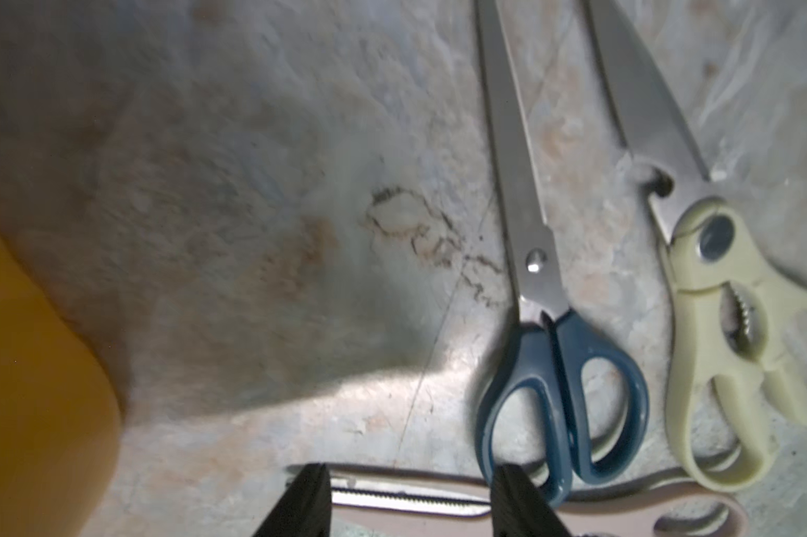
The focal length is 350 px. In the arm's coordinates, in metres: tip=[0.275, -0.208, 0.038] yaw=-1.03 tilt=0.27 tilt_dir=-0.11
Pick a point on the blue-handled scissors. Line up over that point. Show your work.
Blue-handled scissors: pixel (550, 348)
Where the gripper would land: (395, 409)
Offset right in the picture ≈ 0.053 m
Offset up in the picture ≈ 0.023 m
Picture right, in the arm's axes = (cos(yaw), sin(yaw)) = (cos(-1.03), sin(-1.03)) = (0.515, -0.857)
Picture up, in the arm's axes = (-sin(yaw), cos(yaw)) = (0.857, 0.515)
Move = offset right × picture right + offset up × picture up = 0.053 × (0.515, -0.857) + 0.023 × (0.857, 0.515) = (0.047, -0.034) m
New position = tip + move = (0.275, -0.208) + (0.047, -0.034) = (0.322, -0.242) m
Distance to move = √(0.047² + (-0.034)²) = 0.058 m
Lined up before moving (within 0.02 m)? 0.058 ≥ 0.02, so no
